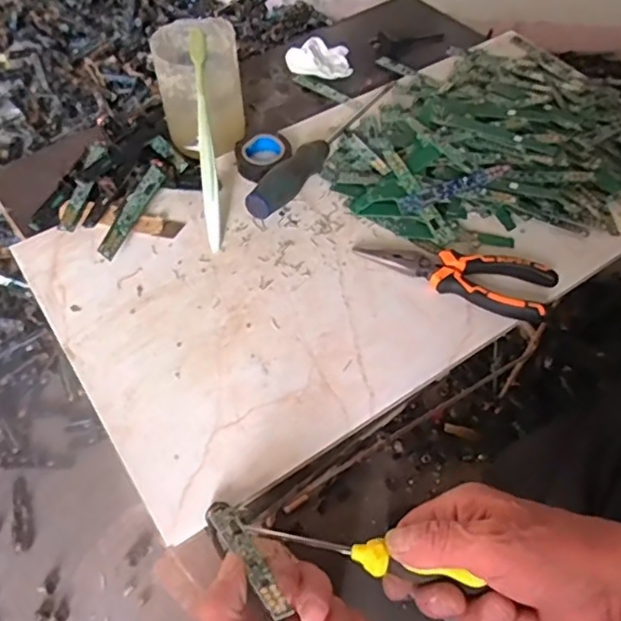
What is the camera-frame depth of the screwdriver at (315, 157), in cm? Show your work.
Edge pixels: (256, 218), (392, 83)
Physical span parallel to the image plane: about 18.7 cm
Span in pixels = sqrt((392 - 256)^2 + (218 - 83)^2) = 192 px
Focal length: about 600 px
Distance from the camera = focal length * physical span / span in pixels = 600 * 18.7 / 192 = 58.4 cm
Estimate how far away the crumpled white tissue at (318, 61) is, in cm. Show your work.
Edge pixels: (284, 57), (353, 69)
Physical span parallel to the image plane: about 7.8 cm
Span in pixels = sqrt((353 - 284)^2 + (69 - 57)^2) = 70 px
Distance from the camera = focal length * physical span / span in pixels = 600 * 7.8 / 70 = 66.9 cm
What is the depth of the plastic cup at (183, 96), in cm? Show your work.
Edge pixels: (181, 19), (197, 158)
Physical span parallel to the image plane: about 13.1 cm
Span in pixels = sqrt((197 - 181)^2 + (158 - 19)^2) = 140 px
Distance from the camera = focal length * physical span / span in pixels = 600 * 13.1 / 140 = 56.1 cm
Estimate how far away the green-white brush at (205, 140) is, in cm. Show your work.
Edge pixels: (196, 28), (215, 253)
Physical span parallel to the image plane: about 19.4 cm
Span in pixels = sqrt((215 - 196)^2 + (253 - 28)^2) = 226 px
Distance from the camera = focal length * physical span / span in pixels = 600 * 19.4 / 226 = 51.5 cm
